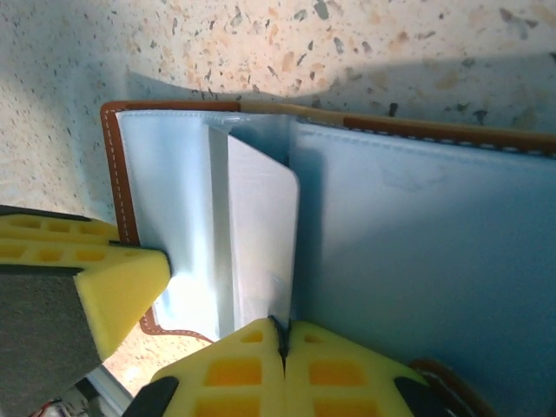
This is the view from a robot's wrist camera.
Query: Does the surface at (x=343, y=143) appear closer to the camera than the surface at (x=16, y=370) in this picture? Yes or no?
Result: yes
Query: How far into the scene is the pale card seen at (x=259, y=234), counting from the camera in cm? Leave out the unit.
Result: 9.7
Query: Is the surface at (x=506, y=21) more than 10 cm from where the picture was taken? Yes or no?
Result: no
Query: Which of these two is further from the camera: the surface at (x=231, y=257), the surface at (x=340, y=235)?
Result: surface at (x=231, y=257)
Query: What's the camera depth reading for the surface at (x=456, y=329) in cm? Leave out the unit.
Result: 7.2
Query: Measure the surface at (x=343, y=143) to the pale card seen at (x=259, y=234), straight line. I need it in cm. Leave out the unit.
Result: 3.6
